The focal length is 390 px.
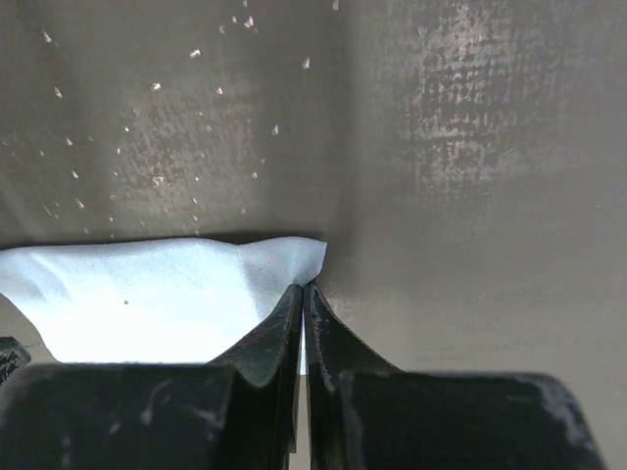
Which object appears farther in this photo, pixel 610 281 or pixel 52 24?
pixel 610 281

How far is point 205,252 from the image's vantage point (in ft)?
0.46

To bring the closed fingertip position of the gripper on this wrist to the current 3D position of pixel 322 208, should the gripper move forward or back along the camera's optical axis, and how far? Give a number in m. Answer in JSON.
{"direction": "back", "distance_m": 0.019}

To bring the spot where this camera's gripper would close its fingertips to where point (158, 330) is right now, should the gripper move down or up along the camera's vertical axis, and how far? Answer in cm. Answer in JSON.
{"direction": "down", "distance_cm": 2.1}

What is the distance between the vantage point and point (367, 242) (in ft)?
0.45

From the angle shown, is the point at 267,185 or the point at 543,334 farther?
the point at 543,334

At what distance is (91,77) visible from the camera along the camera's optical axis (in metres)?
0.11

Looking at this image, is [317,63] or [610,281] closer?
[317,63]

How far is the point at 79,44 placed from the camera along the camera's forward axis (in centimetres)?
10.6

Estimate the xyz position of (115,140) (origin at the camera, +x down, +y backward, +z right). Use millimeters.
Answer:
(-31, -122, -63)

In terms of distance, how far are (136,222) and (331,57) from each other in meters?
0.09

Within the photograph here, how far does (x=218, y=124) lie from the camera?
11.6 centimetres

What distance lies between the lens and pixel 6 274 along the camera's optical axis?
0.15m

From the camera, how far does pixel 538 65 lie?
10.0 centimetres

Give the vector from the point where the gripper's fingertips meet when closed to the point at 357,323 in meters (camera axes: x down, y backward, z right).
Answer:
(0.015, -0.010, 0.022)

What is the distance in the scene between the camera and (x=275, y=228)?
0.445ft

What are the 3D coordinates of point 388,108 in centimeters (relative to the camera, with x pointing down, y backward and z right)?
(-3.7, -10.9, 2.1)

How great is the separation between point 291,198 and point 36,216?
0.10 meters

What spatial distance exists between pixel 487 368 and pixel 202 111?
157mm

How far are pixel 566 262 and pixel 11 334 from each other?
0.794 feet

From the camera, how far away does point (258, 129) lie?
0.12 m

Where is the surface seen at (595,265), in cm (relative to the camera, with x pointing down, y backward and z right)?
(1.0, -13.4, 10.0)

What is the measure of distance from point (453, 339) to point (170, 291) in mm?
118

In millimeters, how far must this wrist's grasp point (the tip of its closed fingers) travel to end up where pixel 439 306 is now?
54

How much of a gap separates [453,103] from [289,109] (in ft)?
0.15
